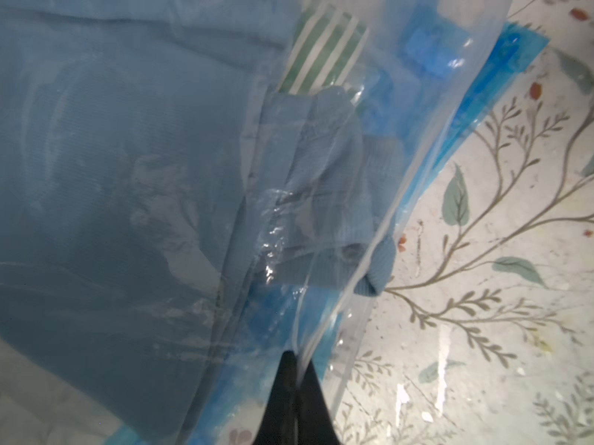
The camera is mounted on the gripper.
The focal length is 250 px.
**Question:** depth of the surface at (x=483, y=131)
**Answer:** about 14.1 cm

**Question:** What's the camera's distance to the strip at (x=478, y=115)?
**Answer:** about 13.1 cm

**Question:** What's the 3D distance the surface at (x=552, y=385) to the surface at (x=437, y=355)?
**Answer:** about 5.5 cm

**Question:** For this image, determine the depth of the surface at (x=446, y=302).
**Answer:** about 13.3 cm

